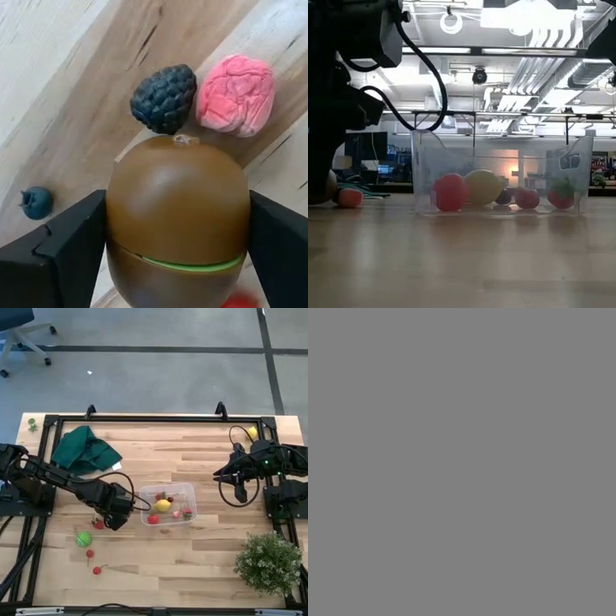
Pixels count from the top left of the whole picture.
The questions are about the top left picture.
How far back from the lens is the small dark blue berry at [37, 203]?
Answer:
5.0 inches
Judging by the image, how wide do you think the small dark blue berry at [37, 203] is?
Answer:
0.6 inches
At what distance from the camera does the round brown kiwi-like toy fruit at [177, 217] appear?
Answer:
3.4 inches
